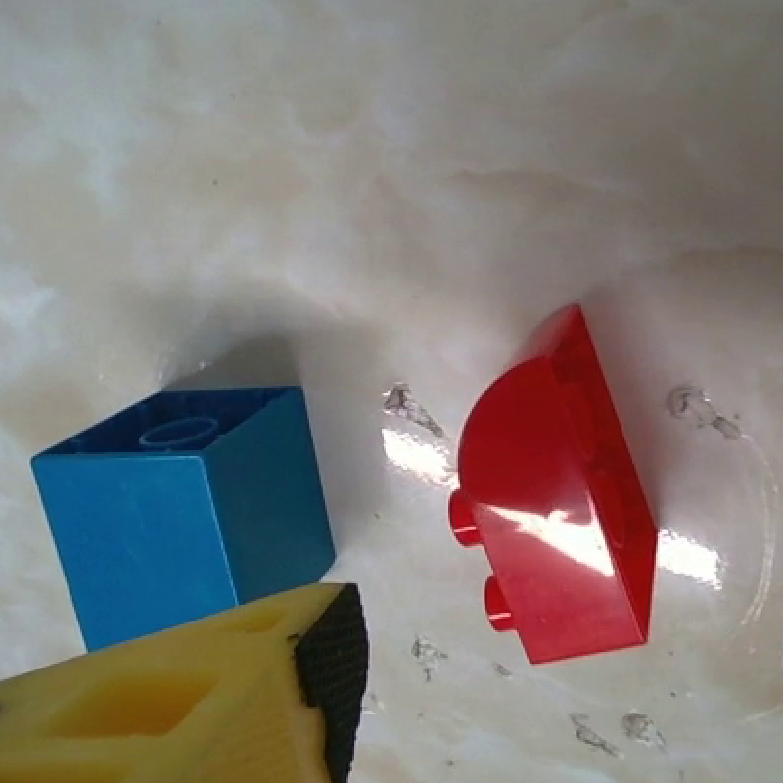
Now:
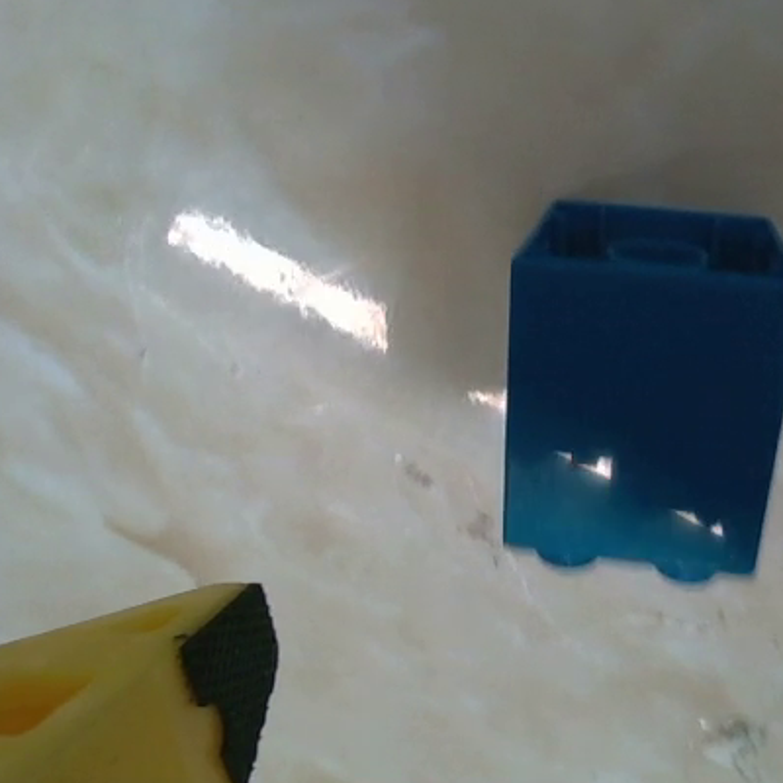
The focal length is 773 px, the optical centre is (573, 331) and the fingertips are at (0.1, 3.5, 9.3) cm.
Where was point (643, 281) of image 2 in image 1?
[113, 468]
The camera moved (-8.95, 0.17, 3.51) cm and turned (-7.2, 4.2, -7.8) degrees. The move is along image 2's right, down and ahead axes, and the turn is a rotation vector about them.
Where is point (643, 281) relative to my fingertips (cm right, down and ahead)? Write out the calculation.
In image 1: (113, 468)
Lens distortion: small
Without the rotation = (113, 468) rotated by (7.2, -4.2, 7.8) degrees = (29, 304)
Parallax in x = 29 − 643 = -614 px
Pixels from centre = 29 − 573 = -544 px
Depth = (focal length × move right − pixels from centre × move ahead) / parallax = (773 × (-8.95) − (-544) × 3.51) / (-614) = (-6918.35 − (-1909.44)) / (-614) = -5008.91 / (-614) = 8.2 cm
Right of the camera = (x − centre x) × depth / focal length = (643 − 573) × 8.2 / 773 = 0.7 cm
Down from the camera = (y − centre y) × depth / focal length = (281 − 331) × 8.2 / 773 = -0.5 cm
Offset = (right, down, depth) − fingertips = (0.7, -0.5, 8.2) − (0.1, 3.5, 9.3) = (0.6, -4.0, -1.1) cm
Between the fingers? no
